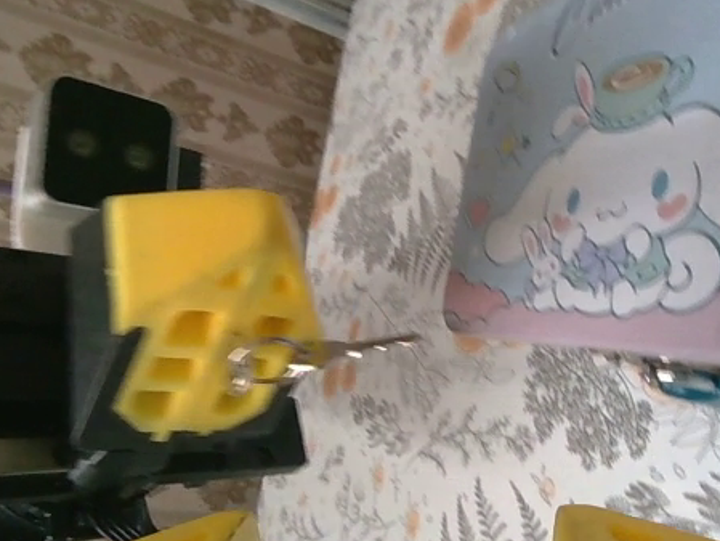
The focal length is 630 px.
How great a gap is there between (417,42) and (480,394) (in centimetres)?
33.5

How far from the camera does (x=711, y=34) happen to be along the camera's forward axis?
162 mm

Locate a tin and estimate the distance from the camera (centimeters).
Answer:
[683, 154], 16.2 centimeters

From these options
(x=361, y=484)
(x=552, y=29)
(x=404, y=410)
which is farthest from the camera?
(x=361, y=484)

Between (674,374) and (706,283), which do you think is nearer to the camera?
(706,283)

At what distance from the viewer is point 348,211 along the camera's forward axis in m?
0.61

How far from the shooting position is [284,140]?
803mm

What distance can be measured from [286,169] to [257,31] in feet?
0.57

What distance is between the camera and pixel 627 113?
0.18 meters

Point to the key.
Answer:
(348, 349)

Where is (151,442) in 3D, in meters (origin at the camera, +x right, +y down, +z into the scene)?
(-0.052, 0.043, 0.156)

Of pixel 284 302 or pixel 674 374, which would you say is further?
pixel 674 374

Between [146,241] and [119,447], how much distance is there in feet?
0.18

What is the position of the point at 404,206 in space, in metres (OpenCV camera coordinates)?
(0.036, -0.050, 0.494)

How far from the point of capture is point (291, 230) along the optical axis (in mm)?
143

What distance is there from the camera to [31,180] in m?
0.20

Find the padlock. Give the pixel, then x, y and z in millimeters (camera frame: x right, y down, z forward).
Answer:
[707, 382], at (109, 35, 187)

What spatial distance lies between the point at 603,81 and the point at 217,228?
13.5cm

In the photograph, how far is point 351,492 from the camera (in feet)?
1.54

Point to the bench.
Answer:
[523,461]

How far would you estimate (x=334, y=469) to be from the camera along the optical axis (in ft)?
1.66
